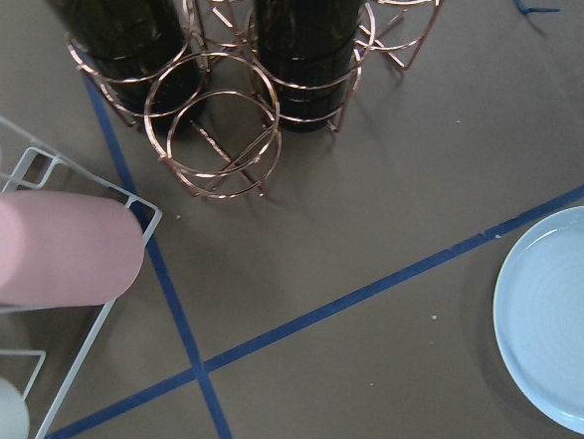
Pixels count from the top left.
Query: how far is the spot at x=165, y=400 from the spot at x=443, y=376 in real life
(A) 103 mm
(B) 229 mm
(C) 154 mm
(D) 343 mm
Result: (B) 229 mm
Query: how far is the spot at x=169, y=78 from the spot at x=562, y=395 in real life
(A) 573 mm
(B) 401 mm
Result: (B) 401 mm
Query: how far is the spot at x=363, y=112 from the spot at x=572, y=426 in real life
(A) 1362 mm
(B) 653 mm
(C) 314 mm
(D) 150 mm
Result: (C) 314 mm
